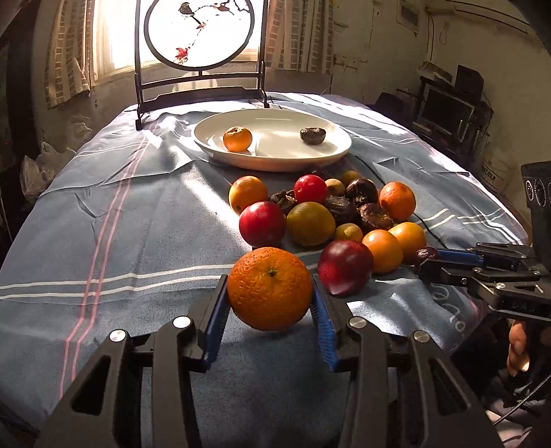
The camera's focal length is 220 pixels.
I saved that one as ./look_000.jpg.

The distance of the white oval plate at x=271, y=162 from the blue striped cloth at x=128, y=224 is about 174 mm.
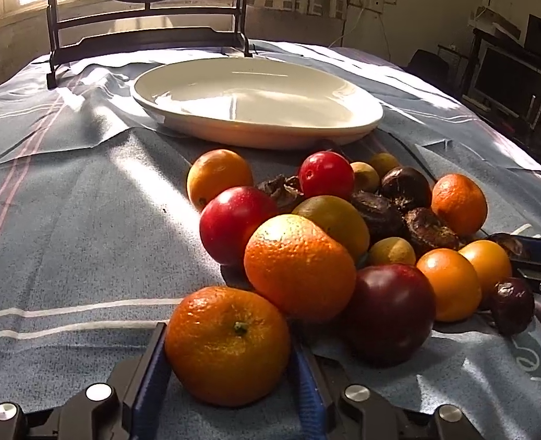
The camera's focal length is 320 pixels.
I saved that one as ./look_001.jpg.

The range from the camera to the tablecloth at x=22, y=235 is 151 mm.
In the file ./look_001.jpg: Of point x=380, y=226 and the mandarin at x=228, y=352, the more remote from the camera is point x=380, y=226.
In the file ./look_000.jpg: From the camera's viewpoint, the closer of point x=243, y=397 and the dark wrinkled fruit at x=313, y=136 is point x=243, y=397.
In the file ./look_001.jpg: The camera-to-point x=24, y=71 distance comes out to 471 mm.
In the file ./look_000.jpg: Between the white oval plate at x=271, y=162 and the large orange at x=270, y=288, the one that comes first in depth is the large orange.
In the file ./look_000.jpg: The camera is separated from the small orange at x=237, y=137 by 298 mm.
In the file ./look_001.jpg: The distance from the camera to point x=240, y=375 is 89 mm.
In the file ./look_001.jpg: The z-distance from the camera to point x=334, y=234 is 149 mm.
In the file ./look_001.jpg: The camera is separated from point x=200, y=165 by 170 mm.
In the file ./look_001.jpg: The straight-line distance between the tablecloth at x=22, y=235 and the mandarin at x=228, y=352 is 152 mm.
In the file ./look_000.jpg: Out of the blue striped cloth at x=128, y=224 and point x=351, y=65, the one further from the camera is point x=351, y=65.
